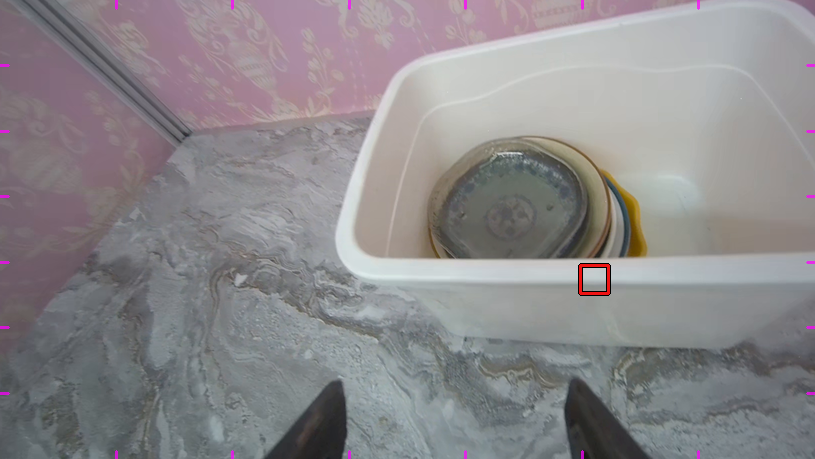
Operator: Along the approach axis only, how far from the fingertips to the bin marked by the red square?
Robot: 74 millimetres
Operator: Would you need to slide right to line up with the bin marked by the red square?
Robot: Yep
